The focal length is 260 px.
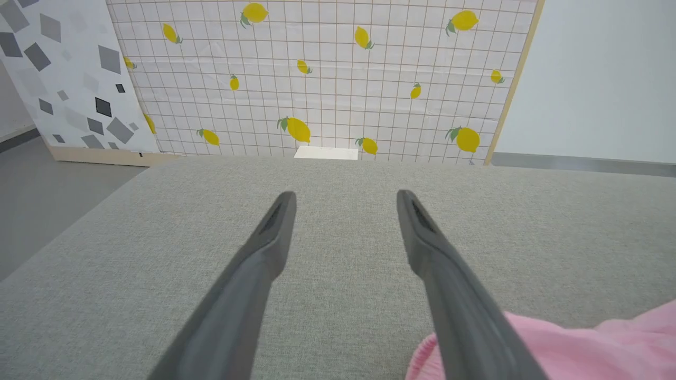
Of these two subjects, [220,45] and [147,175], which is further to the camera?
[220,45]

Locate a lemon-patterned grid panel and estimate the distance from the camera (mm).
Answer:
(327, 79), 809 mm

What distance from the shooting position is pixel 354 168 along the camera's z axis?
390 mm

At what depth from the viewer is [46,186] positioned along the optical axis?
3.141 feet

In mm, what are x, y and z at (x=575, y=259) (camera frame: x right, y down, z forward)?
(231, 78, 236)

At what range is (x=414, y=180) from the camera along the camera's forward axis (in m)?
0.36

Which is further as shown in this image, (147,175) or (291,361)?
(147,175)

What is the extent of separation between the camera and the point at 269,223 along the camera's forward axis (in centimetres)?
8.9

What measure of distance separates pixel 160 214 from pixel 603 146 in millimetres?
1529

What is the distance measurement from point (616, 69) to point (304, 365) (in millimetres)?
1354

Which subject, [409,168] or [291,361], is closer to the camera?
[291,361]

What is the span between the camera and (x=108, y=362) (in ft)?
0.55

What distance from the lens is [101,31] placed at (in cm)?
77.2

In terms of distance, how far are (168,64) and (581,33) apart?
1379 mm

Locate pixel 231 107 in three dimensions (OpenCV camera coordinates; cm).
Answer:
(-35.8, -24.6, 88.6)

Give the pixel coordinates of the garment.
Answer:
[581, 345]

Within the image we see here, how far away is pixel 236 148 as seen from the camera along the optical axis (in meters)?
0.97

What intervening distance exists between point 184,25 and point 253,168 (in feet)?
2.15

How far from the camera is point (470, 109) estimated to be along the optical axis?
81.8cm
